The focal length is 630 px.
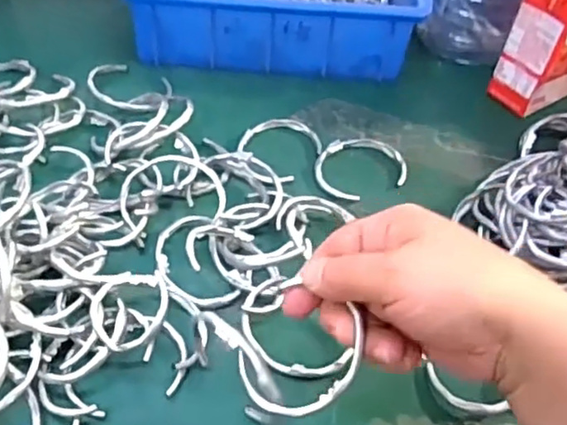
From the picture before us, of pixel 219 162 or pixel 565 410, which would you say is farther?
pixel 219 162

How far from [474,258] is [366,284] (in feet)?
0.15

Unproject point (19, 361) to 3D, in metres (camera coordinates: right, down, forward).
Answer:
(-0.141, 0.080, 0.326)

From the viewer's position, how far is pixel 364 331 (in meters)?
0.30

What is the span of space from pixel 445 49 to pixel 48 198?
0.36 meters

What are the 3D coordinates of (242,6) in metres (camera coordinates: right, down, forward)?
(-0.032, -0.158, 0.479)

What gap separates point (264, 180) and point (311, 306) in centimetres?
14.8

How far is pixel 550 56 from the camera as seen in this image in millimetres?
473

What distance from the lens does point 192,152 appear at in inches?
17.18

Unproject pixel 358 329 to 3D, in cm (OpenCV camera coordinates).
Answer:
(3.5, 5.5, 29.8)

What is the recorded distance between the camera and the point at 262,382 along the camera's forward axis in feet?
0.99

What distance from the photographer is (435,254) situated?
0.862 feet

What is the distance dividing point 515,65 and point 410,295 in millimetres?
310

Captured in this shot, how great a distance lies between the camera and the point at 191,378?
34.3 cm

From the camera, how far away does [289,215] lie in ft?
1.32

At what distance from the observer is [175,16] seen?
1.581 feet

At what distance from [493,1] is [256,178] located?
0.27 m

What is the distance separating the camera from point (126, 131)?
438 millimetres

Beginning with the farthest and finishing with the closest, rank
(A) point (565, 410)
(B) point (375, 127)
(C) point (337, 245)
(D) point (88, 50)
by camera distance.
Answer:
(D) point (88, 50)
(B) point (375, 127)
(C) point (337, 245)
(A) point (565, 410)

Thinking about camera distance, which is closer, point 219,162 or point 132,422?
point 132,422

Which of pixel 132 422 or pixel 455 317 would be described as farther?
pixel 132 422

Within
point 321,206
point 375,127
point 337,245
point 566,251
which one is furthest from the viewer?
point 375,127

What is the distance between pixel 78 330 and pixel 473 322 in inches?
8.03
